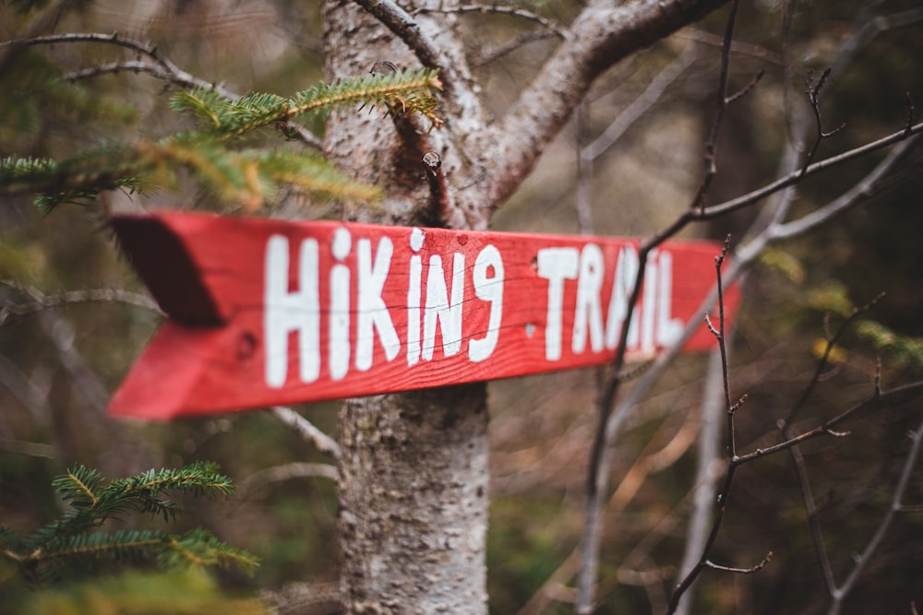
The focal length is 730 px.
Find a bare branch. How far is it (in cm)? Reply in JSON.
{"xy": [826, 357], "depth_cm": 39.8}
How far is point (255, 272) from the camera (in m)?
0.235
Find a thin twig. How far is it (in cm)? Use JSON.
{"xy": [817, 116], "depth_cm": 36.5}
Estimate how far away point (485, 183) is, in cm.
38.0
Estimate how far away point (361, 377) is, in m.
0.270
